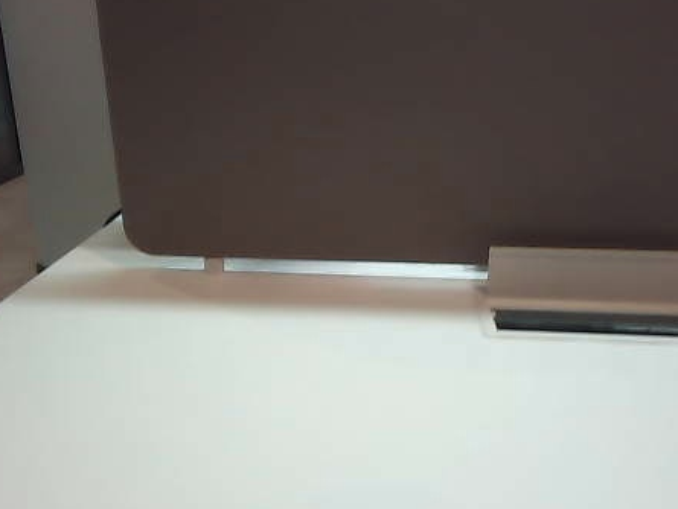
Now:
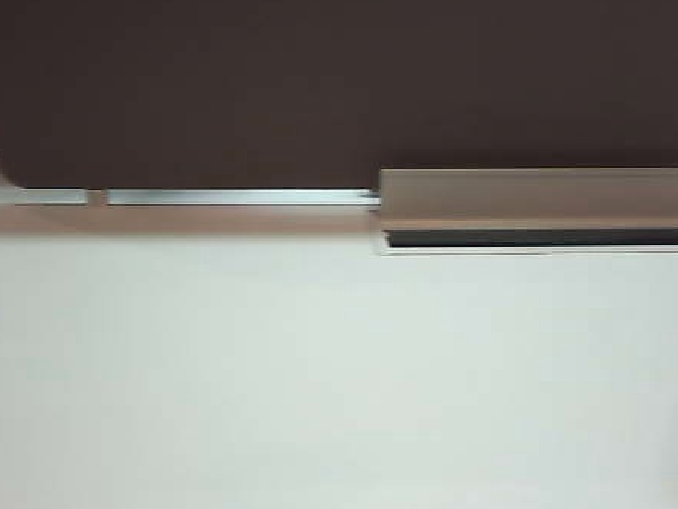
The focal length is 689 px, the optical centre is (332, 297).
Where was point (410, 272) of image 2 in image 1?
[520, 359]
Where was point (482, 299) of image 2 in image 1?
[597, 396]
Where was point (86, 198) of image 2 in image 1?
[204, 265]
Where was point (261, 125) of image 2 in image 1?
[372, 201]
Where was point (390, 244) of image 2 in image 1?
[498, 325]
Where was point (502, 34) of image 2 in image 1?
[622, 117]
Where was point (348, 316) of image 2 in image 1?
[455, 407]
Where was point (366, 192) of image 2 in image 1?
[474, 267]
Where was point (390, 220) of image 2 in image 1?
[498, 298]
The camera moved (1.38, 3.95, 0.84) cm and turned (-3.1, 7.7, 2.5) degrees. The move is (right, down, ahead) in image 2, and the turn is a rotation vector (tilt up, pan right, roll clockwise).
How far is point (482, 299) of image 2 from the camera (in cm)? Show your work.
Match in image 1: (597, 396)
Lens distortion: small
Corrected for the turn = (597, 396) rotated by (3.1, -7.7, -2.5) degrees = (497, 346)
Shift in y = 346 − 299 = 47 px
Pixels from centre = 346 − 297 = 49 px
Depth = (focal length × move down − pixels from centre × move ahead) / shift = (689 × 3.95 − 49 × 0.84) / 47 = (2721.55 − 41.16) / 47 = 2680.39 / 47 = 57.0 cm
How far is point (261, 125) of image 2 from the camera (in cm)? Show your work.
Match in image 1: (372, 201)
Lens distortion: small
Corrected for the turn = (372, 201) rotated by (3.1, -7.7, -2.5) degrees = (274, 163)
Shift in y = 163 − 125 = 38 px
Pixels from centre = 163 − 297 = -134 px
Depth = (focal length × move down − pixels from centre × move ahead) / shift = (689 × 3.95 − (-134) × 0.84) / 38 = (2721.55 − (-112.56)) / 38 = 2834.11 / 38 = 74.6 cm
